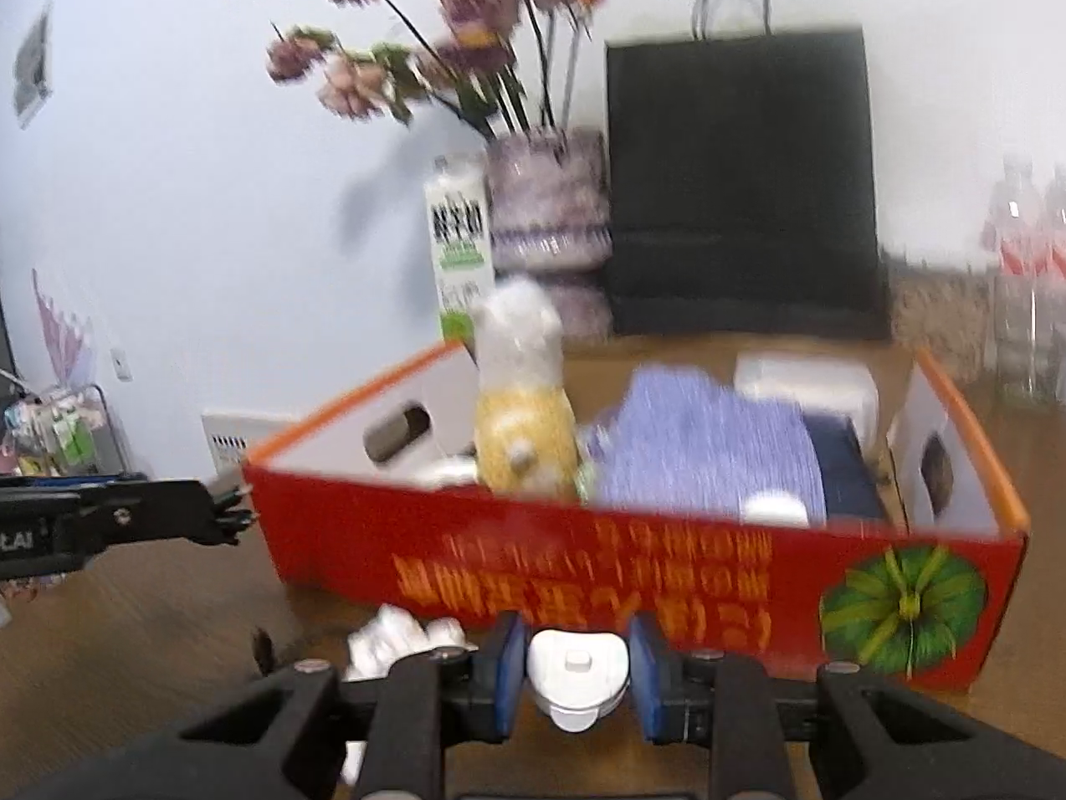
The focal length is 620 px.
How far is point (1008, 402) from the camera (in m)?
0.452
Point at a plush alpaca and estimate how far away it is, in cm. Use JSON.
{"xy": [526, 423], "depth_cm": 32.4}
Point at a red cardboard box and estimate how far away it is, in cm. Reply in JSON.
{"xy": [908, 597], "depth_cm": 18.2}
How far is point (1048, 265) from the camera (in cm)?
44.9
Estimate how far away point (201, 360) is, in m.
1.115
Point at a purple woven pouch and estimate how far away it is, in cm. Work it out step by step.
Location: (689, 445)
Endpoints: (610, 434), (815, 452)
Apparent span = √((815 - 610)² + (452 - 434)²) = 206 px
Actual span ≈ 9.5 cm
Distance = focal length · actual span / apparent span = 620 · 9.5 / 206 = 28.6 cm
